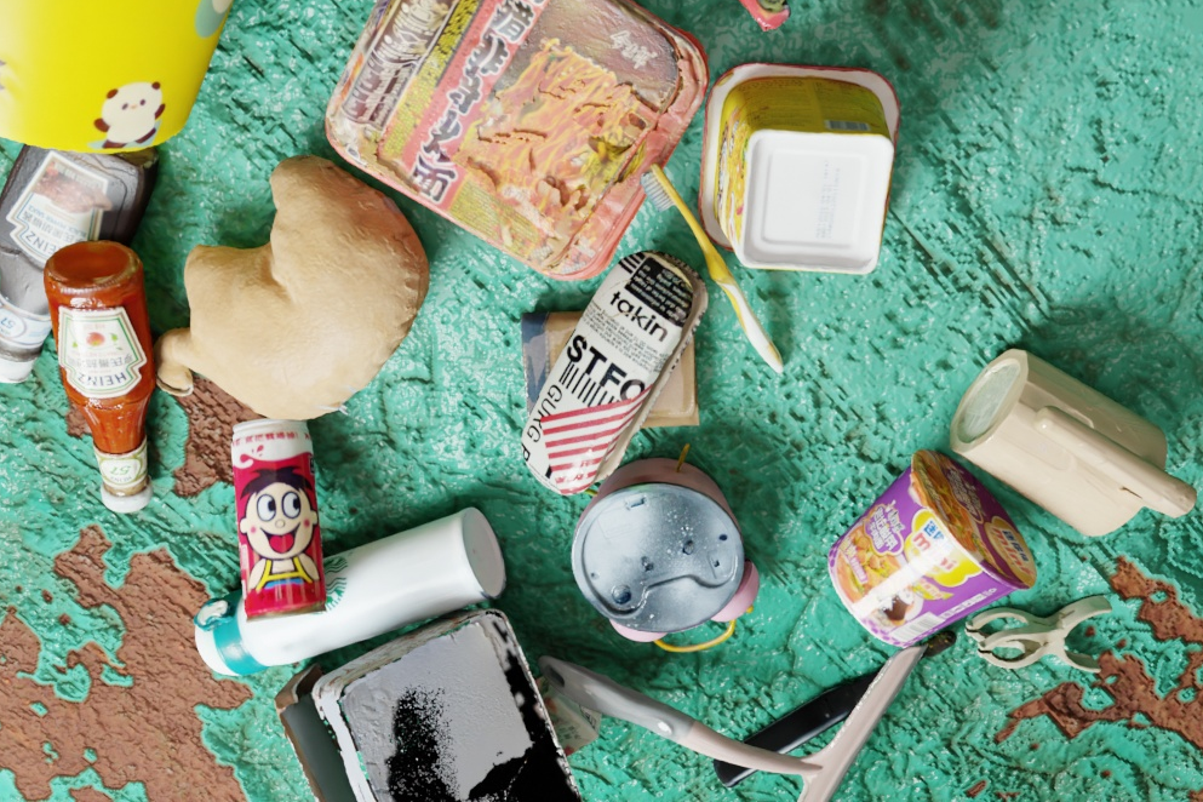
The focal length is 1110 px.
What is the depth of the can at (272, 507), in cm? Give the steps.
Edge pixels: (267, 418), (286, 614)
Actual size parallel to the image plane ≈ 13.3 cm
Apparent size = sqrt((286 - 267)^2 + (614 - 418)^2) = 197 px
Depth = focal length * actual size / apparent size = 1110 * 13.3 / 197 = 74.9 cm
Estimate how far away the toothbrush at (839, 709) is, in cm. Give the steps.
Edge pixels: (718, 775), (953, 633)
Actual size parallel to the image plane ≈ 20.7 cm
Apparent size = sqrt((953 - 718)^2 + (775 - 633)^2) = 275 px
Depth = focal length * actual size / apparent size = 1110 * 20.7 / 275 = 83.6 cm
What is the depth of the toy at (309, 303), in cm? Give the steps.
Edge pixels: (325, 158), (180, 396)
Actual size parallel to the image plane ≈ 18.0 cm
Apparent size = sqrt((325 - 180)^2 + (396 - 158)^2) = 279 px
Depth = focal length * actual size / apparent size = 1110 * 18.0 / 279 = 71.6 cm
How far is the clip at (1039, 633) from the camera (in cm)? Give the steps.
Edge pixels: (966, 632), (1111, 609)
Actual size parallel to the image plane ≈ 10.5 cm
Apparent size = sqrt((1111 - 966)^2 + (632 - 609)^2) = 147 px
Depth = focal length * actual size / apparent size = 1110 * 10.5 / 147 = 79.3 cm
